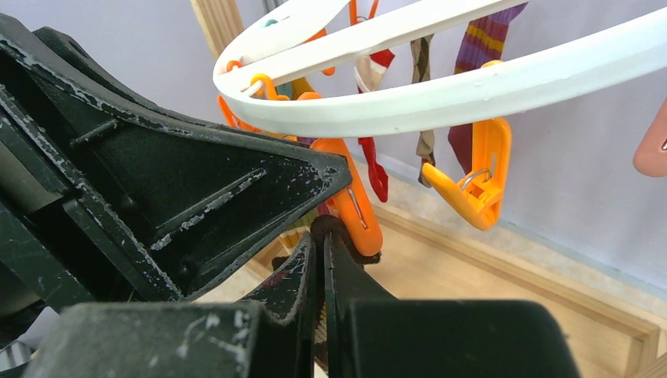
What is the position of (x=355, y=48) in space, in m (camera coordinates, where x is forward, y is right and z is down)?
(0.175, 0.011, -0.074)

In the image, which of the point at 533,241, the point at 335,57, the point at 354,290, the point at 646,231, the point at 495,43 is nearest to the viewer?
the point at 354,290

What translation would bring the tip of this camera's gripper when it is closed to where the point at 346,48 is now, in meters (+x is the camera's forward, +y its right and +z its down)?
(0.028, 0.011, -0.095)

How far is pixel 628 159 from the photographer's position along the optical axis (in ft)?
1.48

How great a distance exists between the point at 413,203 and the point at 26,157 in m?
0.65

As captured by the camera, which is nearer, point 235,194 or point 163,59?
point 235,194

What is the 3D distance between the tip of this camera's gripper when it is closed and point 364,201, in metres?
0.02

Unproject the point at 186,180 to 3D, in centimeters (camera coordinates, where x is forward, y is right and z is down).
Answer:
(11.8, -5.1, -0.4)

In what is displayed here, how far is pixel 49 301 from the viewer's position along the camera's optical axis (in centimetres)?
9.5

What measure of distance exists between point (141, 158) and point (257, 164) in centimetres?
3.8

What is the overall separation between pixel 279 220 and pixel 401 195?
0.60m

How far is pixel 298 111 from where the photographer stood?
0.13 metres

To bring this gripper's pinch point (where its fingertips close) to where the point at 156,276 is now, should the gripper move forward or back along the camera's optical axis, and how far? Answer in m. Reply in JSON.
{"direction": "back", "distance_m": 0.038}

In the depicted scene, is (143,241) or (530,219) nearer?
(143,241)

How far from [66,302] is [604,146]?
58.4 cm

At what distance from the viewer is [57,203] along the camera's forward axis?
9.6 centimetres

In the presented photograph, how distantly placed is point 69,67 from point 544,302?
600mm

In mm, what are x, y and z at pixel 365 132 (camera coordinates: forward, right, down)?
(122, 11, -21)

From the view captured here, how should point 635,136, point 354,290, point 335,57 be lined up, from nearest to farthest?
1. point 354,290
2. point 335,57
3. point 635,136

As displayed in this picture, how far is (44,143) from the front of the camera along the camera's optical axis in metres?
0.09

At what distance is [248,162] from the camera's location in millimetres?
125

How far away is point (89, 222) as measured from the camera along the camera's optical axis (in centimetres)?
9.7

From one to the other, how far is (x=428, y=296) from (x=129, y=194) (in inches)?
20.01

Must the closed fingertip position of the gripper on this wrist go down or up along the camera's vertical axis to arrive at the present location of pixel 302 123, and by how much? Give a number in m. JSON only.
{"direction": "up", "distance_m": 0.047}

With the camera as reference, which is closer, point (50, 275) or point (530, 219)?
point (50, 275)

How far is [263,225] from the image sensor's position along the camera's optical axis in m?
0.13

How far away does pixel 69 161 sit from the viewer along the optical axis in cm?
9.4
